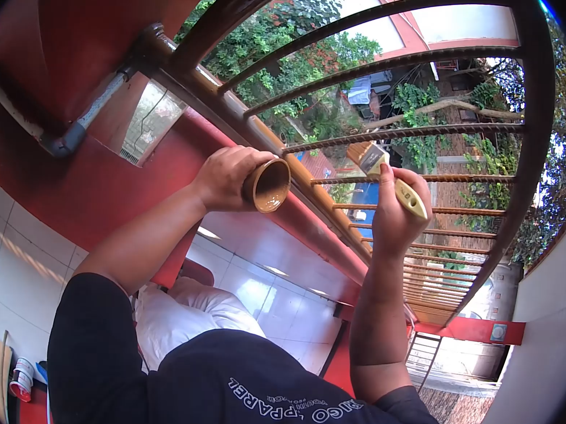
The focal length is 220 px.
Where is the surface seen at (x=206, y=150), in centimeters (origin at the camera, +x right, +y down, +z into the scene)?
(-14.3, -11.6, 39.1)

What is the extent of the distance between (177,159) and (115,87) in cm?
17.4

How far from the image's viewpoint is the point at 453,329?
2.052 meters

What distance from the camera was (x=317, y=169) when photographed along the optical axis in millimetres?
7029

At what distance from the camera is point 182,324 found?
469mm

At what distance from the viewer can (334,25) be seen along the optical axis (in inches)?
6.23

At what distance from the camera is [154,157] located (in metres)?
0.322

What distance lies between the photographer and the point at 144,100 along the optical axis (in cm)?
398.8

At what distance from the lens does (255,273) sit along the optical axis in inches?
81.39

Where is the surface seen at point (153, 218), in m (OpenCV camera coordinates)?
(-0.183, 0.009, 0.280)

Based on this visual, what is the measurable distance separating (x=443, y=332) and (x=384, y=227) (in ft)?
10.317

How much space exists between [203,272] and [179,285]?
29.6cm

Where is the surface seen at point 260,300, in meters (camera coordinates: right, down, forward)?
(-0.228, 0.927, 2.216)

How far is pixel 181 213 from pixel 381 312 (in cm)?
33.0

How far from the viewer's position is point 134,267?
0.236m

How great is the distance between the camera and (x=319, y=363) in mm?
2774
